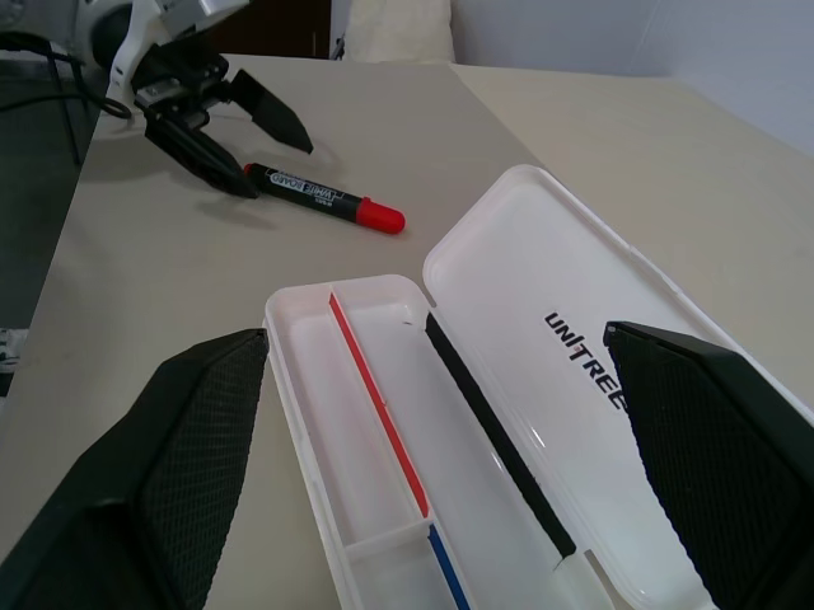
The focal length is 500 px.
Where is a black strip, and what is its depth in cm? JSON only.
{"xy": [524, 479], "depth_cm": 22.5}
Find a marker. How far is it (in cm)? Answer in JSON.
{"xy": [360, 210], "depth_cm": 35.2}
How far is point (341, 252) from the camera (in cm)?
33.8
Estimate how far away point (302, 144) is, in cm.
40.0
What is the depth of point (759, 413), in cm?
6.3
